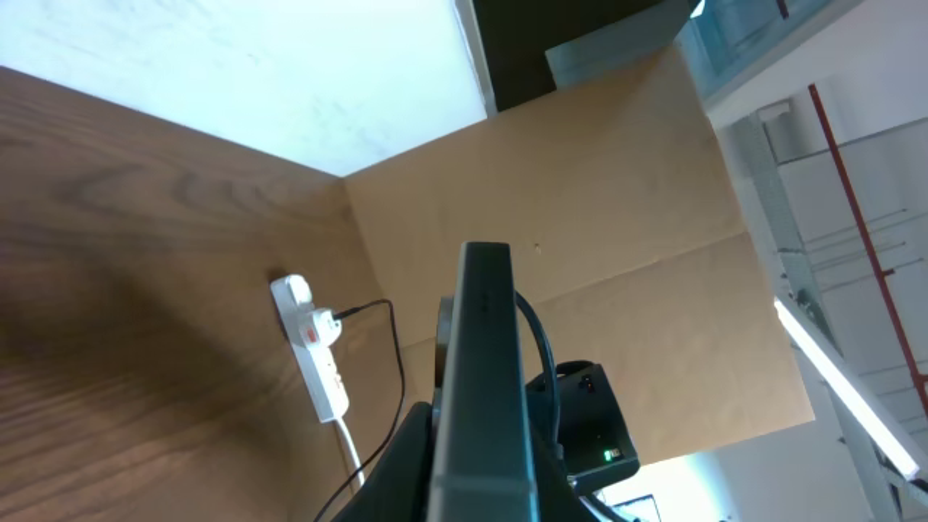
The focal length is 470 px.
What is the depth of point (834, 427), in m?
3.288
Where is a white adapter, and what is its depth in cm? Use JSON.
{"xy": [311, 325], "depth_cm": 61.3}
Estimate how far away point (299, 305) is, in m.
0.630
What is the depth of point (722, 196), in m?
0.940
